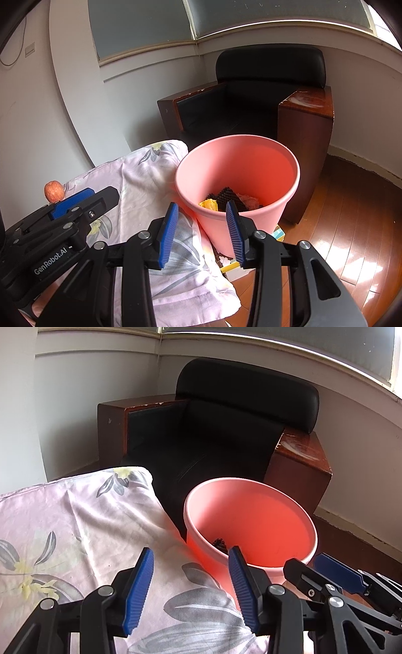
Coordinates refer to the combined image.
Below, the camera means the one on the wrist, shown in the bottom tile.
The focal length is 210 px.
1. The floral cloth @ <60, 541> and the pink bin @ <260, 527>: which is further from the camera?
the pink bin
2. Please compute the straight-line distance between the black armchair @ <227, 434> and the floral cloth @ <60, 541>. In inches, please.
36.4 inches
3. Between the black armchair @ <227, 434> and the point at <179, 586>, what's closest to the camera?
the point at <179, 586>
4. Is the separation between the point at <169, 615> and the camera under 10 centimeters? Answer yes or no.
no
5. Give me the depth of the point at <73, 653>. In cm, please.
12.7 centimeters
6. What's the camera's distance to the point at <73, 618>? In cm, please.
5.7 centimeters
